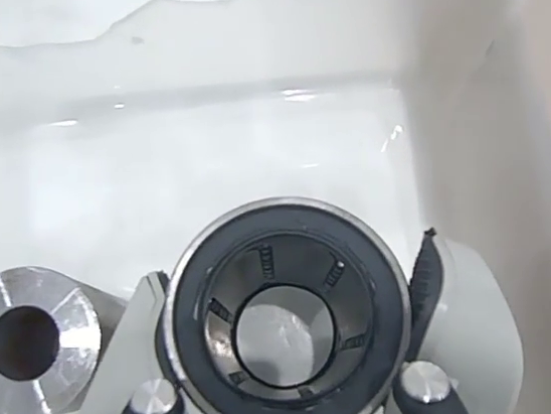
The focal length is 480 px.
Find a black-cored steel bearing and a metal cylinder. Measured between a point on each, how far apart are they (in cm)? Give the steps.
Black-cored steel bearing: at (214, 265), depth ≈ 10.4 cm
Metal cylinder: at (31, 335), depth ≈ 11.9 cm
Offset in the image plane ≈ 5.1 cm
Depth offset = 11.9 - 10.4 = 1.5 cm
Straight-line distance = sqrt(offset in the image plane^2 + depth offset^2) = sqrt(5.1^2 + 1.5^2) = 5.3 cm
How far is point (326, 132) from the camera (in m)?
0.179
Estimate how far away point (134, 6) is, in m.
0.135
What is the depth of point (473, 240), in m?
0.151
